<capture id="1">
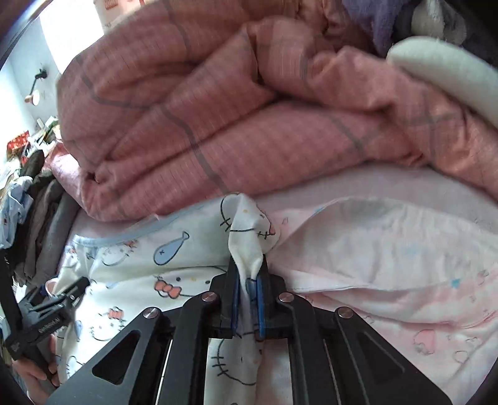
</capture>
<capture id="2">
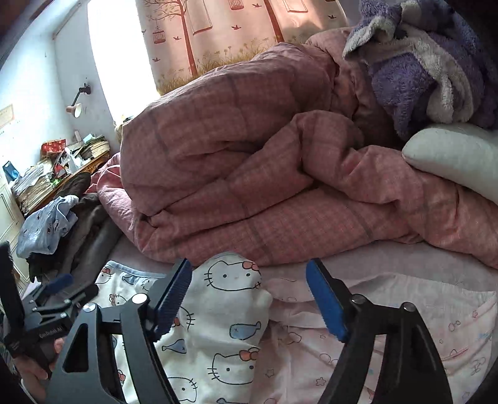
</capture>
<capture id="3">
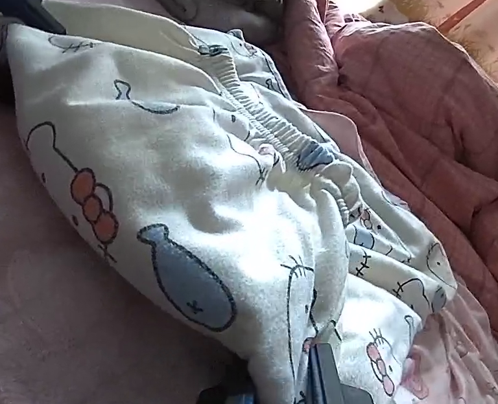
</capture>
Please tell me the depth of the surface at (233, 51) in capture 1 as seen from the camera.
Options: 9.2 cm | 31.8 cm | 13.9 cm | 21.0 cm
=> 13.9 cm
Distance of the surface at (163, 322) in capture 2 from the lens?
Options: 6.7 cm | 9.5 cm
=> 6.7 cm
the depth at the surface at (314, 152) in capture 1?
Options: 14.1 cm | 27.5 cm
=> 14.1 cm
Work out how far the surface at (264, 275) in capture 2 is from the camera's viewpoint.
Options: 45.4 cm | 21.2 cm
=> 21.2 cm
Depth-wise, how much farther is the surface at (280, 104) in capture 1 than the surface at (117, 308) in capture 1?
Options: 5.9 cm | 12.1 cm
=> 5.9 cm
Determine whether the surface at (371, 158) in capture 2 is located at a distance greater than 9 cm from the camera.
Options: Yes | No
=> Yes
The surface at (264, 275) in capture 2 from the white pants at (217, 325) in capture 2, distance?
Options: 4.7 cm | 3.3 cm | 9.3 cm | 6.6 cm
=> 9.3 cm
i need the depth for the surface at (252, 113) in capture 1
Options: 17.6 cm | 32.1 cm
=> 17.6 cm
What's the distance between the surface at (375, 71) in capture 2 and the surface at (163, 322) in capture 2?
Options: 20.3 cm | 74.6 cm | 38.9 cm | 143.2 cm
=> 38.9 cm
